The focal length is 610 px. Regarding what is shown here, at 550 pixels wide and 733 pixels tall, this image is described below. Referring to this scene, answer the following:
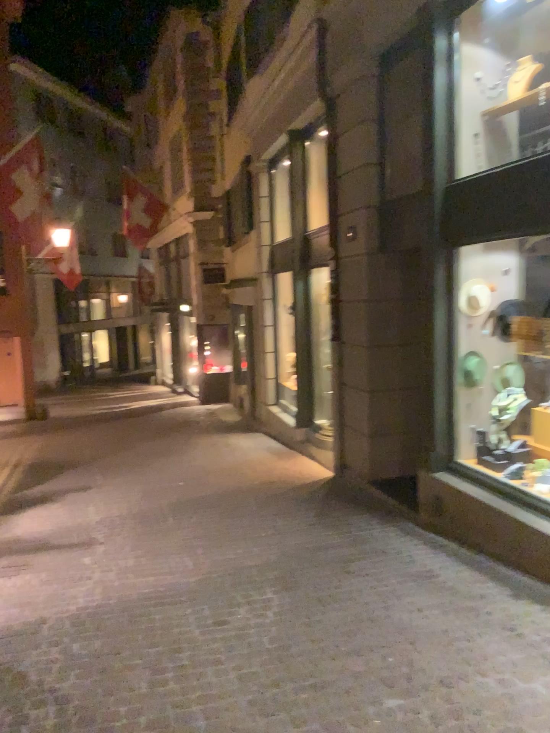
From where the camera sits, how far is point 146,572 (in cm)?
437

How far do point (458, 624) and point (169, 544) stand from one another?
2434mm

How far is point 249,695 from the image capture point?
2840 mm

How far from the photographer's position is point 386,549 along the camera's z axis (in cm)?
460

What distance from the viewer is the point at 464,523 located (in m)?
4.69

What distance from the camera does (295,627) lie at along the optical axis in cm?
345

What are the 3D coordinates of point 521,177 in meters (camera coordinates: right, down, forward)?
(1.68, -1.23, 4.16)

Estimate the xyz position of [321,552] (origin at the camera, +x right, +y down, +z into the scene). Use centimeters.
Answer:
(35, 146, 461)

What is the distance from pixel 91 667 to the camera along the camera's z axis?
3123 mm

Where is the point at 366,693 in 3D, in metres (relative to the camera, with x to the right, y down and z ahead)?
(0.42, 1.53, 2.79)

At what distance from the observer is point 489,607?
355 cm

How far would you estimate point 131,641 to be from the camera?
3.38 metres

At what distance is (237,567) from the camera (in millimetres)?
4414

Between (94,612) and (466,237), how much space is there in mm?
3700
